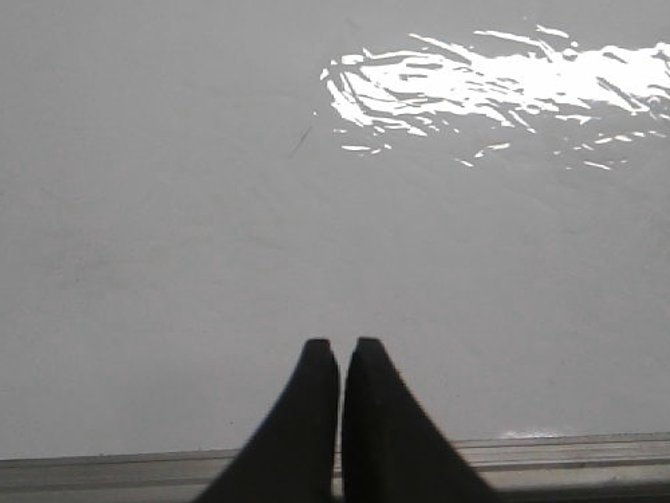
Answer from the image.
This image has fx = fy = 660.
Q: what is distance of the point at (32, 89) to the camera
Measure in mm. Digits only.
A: 280
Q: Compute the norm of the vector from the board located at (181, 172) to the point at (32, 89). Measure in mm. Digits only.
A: 74
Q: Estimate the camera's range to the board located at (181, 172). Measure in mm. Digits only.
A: 274
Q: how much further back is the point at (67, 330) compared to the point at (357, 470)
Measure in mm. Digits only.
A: 160
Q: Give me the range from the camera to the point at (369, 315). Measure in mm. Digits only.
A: 261
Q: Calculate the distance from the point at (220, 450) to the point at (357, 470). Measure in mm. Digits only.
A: 163
